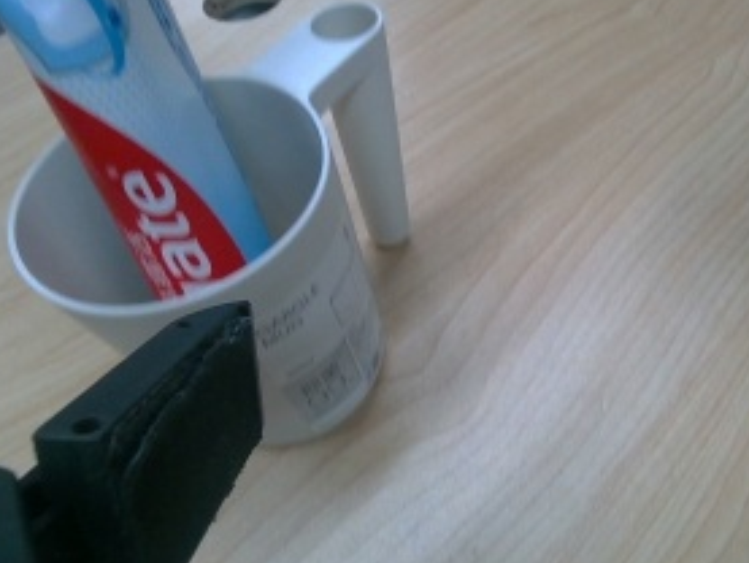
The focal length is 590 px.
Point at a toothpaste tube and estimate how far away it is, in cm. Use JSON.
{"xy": [87, 17], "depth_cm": 10.9}
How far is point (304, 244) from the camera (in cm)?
12.9
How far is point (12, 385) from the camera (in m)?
0.221
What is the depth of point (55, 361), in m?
0.225
